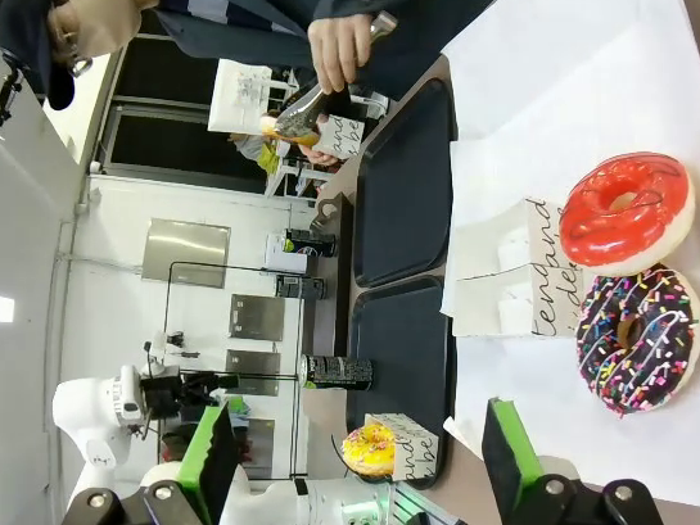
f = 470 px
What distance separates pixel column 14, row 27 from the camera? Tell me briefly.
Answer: Somewhere near 447 mm.
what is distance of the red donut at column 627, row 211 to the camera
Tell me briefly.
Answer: 228 mm, roughly.
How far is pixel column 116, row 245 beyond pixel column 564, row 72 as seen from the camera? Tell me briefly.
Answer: 3386 mm.
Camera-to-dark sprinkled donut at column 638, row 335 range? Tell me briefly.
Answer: Depth: 230 mm.
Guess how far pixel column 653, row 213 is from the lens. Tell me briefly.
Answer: 210 mm, roughly.
